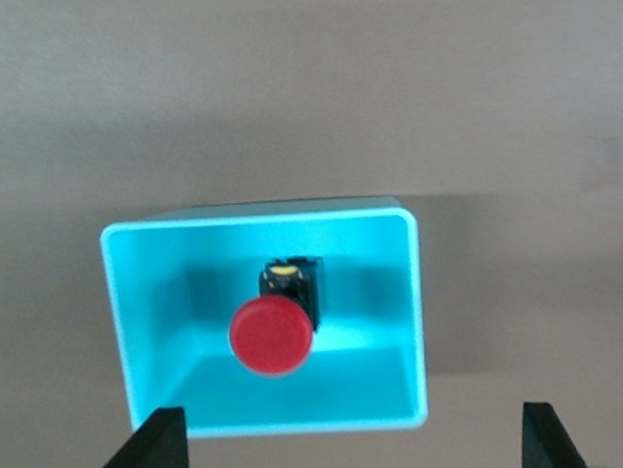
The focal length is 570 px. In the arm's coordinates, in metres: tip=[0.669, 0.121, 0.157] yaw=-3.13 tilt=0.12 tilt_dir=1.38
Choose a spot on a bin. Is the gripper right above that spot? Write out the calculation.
Bin: at (411, 316)
Spot straight below the gripper: (382, 252)
Gap right in the image ≈ 0.016 m
Gap up in the image ≈ -0.013 m
Image right, in the arm's axes = (cos(yaw), sin(yaw)) = (cos(-3.13), sin(-3.13)) = (-1.000, -0.012)
Image up, in the arm's axes = (-sin(yaw), cos(yaw)) = (0.012, -1.000)
Move = gap right * image right + gap up * image up = 0.016 * (-1.000, -0.012) + (-0.013) * (0.012, -1.000) = (-0.016, 0.013) m
New position = tip + move = (0.669, 0.121) + (-0.016, 0.013) = (0.653, 0.134) m
Length of the move = sqrt((-0.016)^2 + 0.013^2) = 0.021 m
Lined up (within 0.02 m)? 0.021 >= 0.02, so no
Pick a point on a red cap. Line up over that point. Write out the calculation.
Red cap: at (269, 334)
Spot straight below the gripper: (382, 252)
Gap right in the image ≈ -0.048 m
Gap up in the image ≈ -0.014 m
Image right, in the arm's axes = (cos(yaw), sin(yaw)) = (cos(-3.13), sin(-3.13)) = (-1.000, -0.012)
Image up, in the arm's axes = (-sin(yaw), cos(yaw)) = (0.012, -1.000)
Move = gap right * image right + gap up * image up = -0.048 * (-1.000, -0.012) + (-0.014) * (0.012, -1.000) = (0.048, 0.015) m
New position = tip + move = (0.669, 0.121) + (0.048, 0.015) = (0.717, 0.136) m
Length of the move = sqrt(0.048^2 + 0.015^2) = 0.050 m
Lined up already (within 0.02 m)? 0.050 >= 0.02, so no
